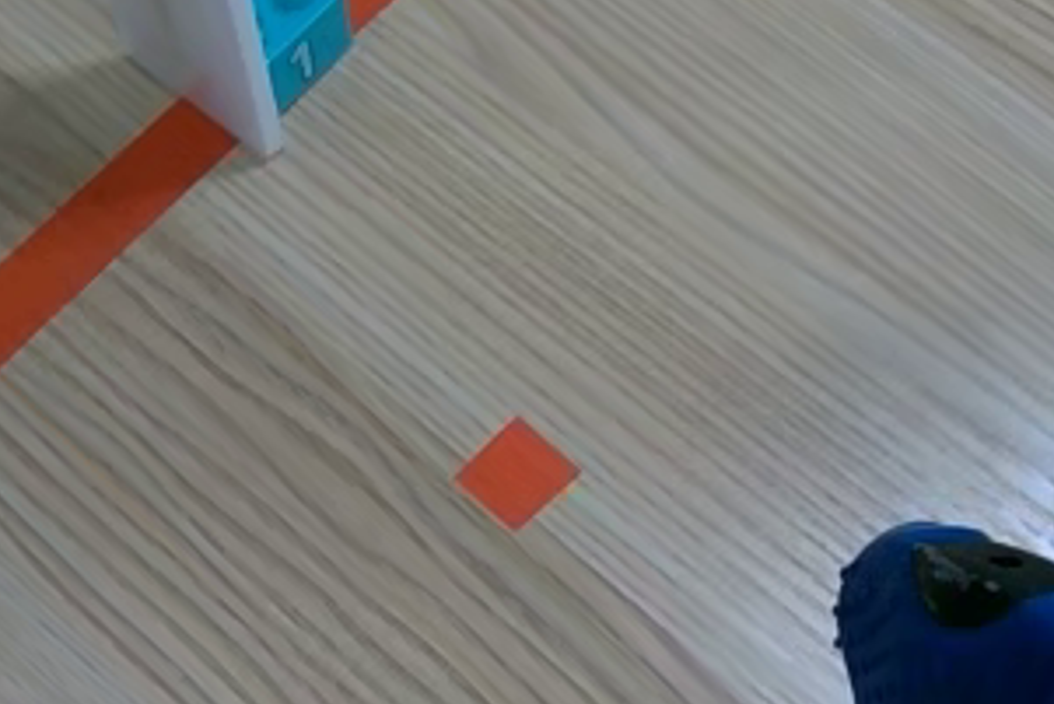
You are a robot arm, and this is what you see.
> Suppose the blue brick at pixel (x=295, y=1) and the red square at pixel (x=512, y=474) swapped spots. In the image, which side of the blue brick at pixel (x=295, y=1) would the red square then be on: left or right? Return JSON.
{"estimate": "left"}
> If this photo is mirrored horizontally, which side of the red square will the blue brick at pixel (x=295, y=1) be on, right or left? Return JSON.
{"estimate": "right"}
